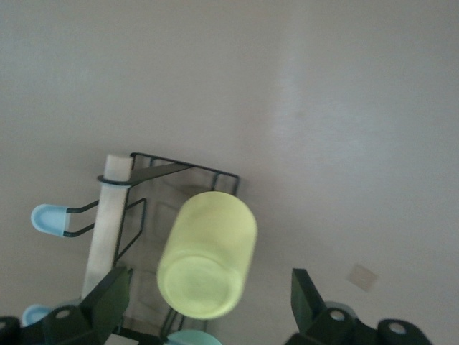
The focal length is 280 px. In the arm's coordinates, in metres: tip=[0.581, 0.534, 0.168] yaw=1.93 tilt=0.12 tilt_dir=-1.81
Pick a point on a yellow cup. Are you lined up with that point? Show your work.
Yellow cup: pixel (207, 254)
Spot straight below the gripper: (216, 266)
Gap right in the image ≈ -0.006 m
Gap up in the image ≈ 0.007 m
Image right, in the arm's axes = (cos(yaw), sin(yaw)) = (cos(1.93), sin(1.93)) = (-0.352, 0.936)
Image up, in the arm's axes = (-sin(yaw), cos(yaw)) = (-0.936, -0.352)
Move = gap right × image right + gap up × image up = -0.006 × (-0.352, 0.936) + 0.007 × (-0.936, -0.352) = (-0.004, -0.008) m
New position = tip + move = (0.581, 0.534) + (-0.004, -0.008) = (0.577, 0.526) m
Length of the move = √((-0.004)² + (-0.008)²) = 0.009 m
Lined up (within 0.02 m)? 0.009 < 0.02, so yes
